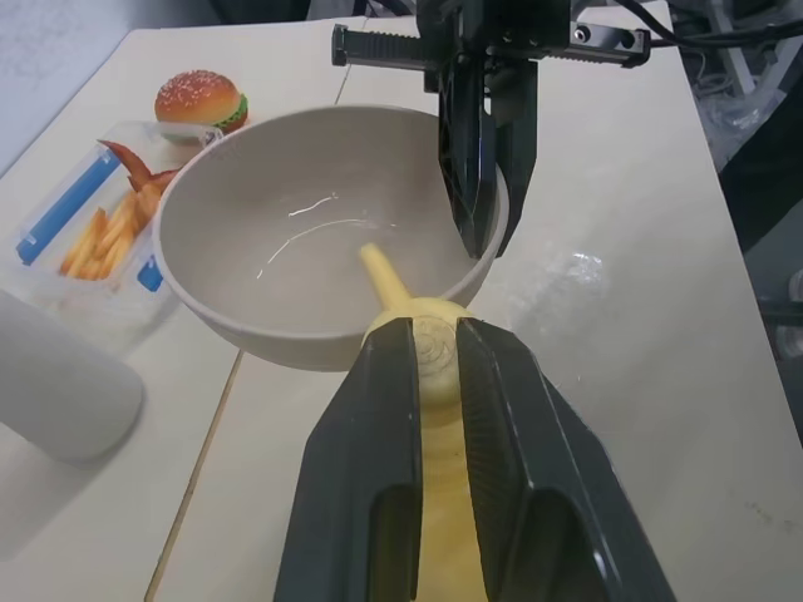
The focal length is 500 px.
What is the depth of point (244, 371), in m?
0.348
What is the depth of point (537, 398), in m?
0.068
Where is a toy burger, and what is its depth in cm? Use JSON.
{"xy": [200, 98], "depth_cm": 45.7}
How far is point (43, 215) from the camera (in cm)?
40.5
